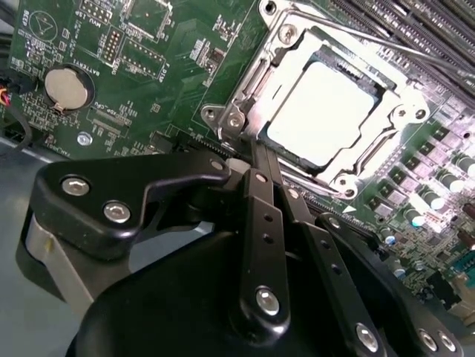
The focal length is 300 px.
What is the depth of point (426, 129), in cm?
15.6
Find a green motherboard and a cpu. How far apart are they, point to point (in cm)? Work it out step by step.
Green motherboard: pixel (149, 97), depth: about 14.8 cm
Cpu: pixel (323, 111), depth: about 14.3 cm
Offset across the image: about 8.7 cm
Depth offset = 14.8 - 14.3 = 0.5 cm
Total distance = sqrt(offset across the image^2 + depth offset^2) = sqrt(8.7^2 + 0.5^2) = 8.7 cm
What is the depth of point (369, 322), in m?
0.068
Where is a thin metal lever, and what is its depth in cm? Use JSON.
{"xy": [401, 46], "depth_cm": 13.5}
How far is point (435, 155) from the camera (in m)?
0.155
